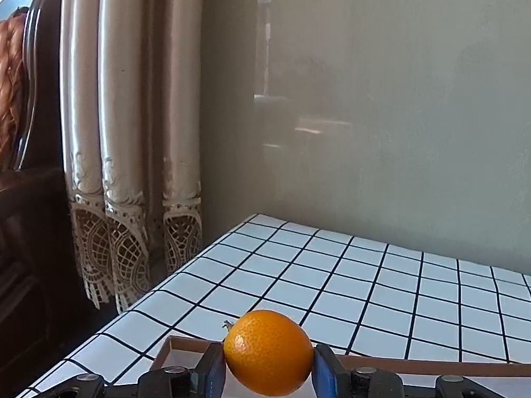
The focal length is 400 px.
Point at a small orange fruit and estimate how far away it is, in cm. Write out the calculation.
Location: (268, 351)
Opposite edges: (240, 318), (297, 388)
Size in pixels = √((297 − 240)² + (388 − 318)²) = 90 px
Real size ≈ 3.3 cm
Depth = focal length × real size / size in pixels = 400 × 3.3 / 90 = 14.7 cm
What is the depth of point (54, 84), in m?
0.509
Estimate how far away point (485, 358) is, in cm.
30.0
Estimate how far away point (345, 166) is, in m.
0.516
